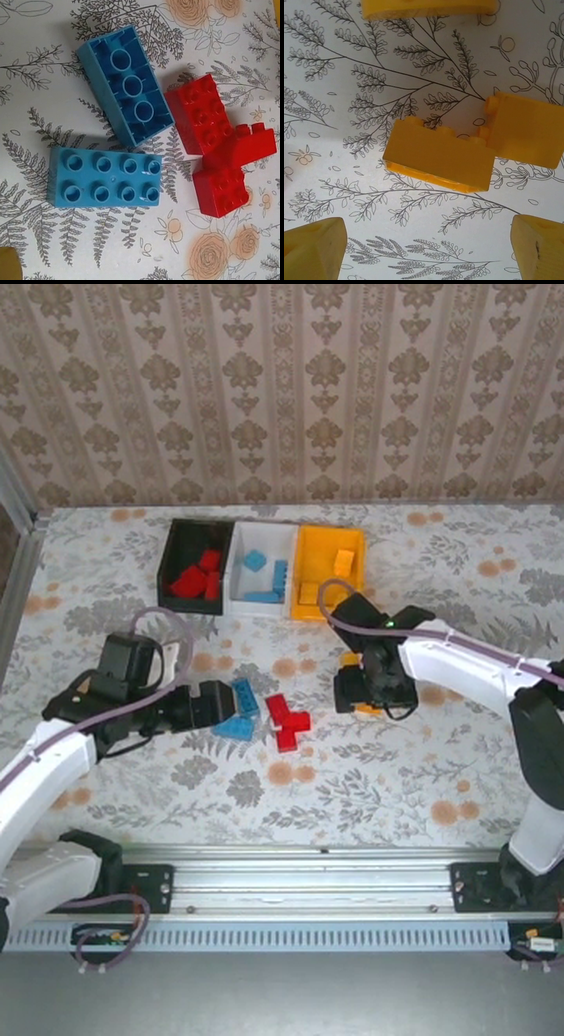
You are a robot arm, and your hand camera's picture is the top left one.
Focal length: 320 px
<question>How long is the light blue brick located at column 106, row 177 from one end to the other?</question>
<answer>approximately 2.6 inches</answer>
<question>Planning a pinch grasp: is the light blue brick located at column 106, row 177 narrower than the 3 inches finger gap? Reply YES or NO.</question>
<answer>YES</answer>
